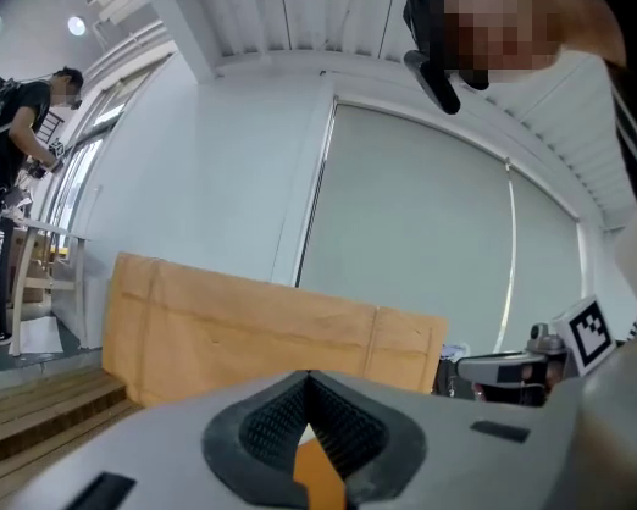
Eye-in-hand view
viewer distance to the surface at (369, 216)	45.4 inches
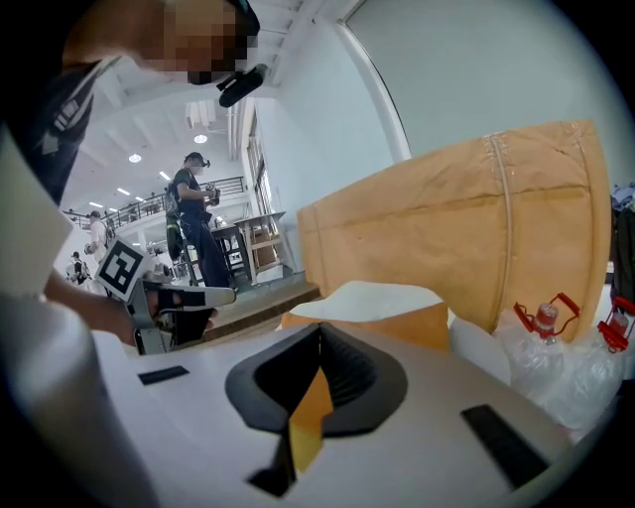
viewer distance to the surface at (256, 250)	103.6 inches
